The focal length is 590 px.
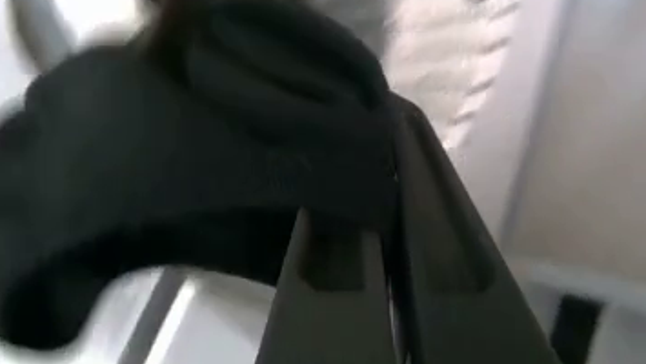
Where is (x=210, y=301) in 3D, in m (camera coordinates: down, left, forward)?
(0.134, 0.129, 0.688)

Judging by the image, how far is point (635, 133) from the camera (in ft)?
3.15

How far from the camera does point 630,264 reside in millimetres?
903

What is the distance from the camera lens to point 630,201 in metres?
0.93

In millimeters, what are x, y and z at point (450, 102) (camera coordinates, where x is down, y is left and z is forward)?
(-65, -102, 472)

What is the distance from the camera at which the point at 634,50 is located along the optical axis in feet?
3.29

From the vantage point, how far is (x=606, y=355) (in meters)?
1.05

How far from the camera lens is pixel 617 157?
3.182ft

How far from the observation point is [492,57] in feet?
1.54

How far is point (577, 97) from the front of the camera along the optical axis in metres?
1.06

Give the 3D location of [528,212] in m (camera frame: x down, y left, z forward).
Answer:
(0.052, -0.369, 1.068)

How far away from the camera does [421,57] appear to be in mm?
528
